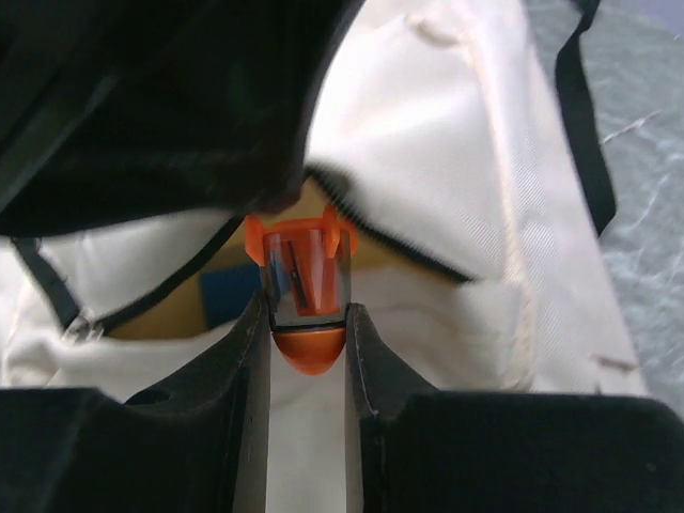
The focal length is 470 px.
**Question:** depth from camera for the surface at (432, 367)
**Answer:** 0.185 m

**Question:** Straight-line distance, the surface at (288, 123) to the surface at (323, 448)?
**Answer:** 0.181 m

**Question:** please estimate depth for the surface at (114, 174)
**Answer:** 0.080 m

